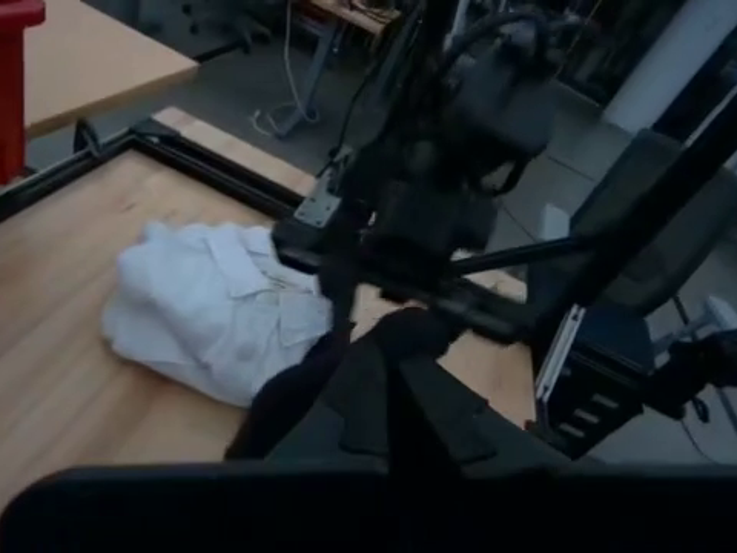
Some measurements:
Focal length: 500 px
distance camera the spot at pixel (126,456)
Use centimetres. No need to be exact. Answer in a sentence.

Relative to the camera, the spot at pixel (126,456) sits at a depth of 44 centimetres.

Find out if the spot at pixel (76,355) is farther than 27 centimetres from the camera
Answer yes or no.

Yes

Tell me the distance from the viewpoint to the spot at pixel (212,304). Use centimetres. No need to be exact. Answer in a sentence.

The spot at pixel (212,304) has a depth from the camera of 50 centimetres.

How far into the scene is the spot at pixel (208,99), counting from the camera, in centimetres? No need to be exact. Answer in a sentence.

In this image, the depth of the spot at pixel (208,99) is roughly 280 centimetres.

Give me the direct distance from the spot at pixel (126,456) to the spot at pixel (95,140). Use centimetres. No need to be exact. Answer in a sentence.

Measured in 3D, the distance from the spot at pixel (126,456) to the spot at pixel (95,140) is 49 centimetres.

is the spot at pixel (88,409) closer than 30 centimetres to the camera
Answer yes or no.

No

